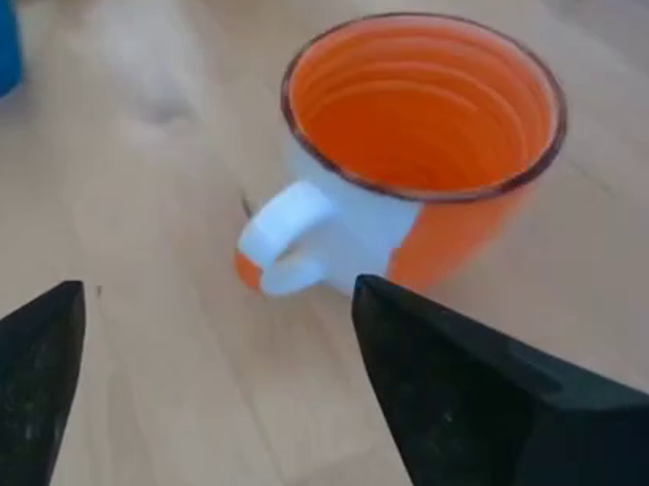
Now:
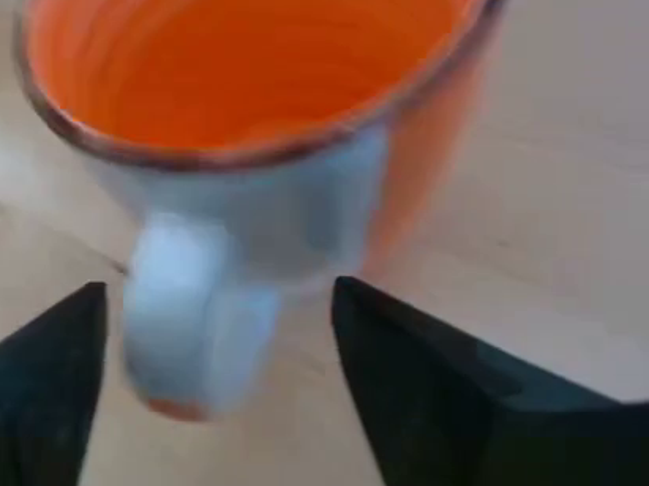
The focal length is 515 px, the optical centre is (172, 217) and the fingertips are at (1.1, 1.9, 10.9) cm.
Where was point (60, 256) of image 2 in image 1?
[217, 177]
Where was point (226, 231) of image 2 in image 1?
[331, 209]
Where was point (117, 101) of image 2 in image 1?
[318, 115]
